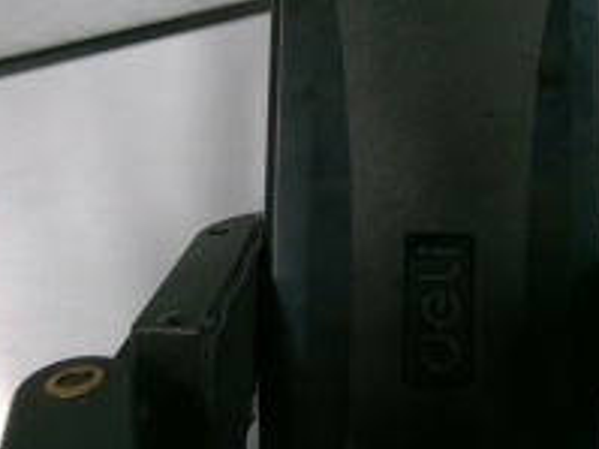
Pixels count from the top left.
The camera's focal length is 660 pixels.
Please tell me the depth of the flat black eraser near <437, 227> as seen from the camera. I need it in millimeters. 76 mm
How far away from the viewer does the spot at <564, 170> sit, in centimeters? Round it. 8 cm
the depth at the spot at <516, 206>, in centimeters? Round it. 8 cm
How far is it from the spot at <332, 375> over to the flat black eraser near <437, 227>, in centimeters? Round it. 2 cm
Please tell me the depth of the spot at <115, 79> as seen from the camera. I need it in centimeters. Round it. 11 cm
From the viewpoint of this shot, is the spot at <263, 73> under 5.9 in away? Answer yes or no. Yes
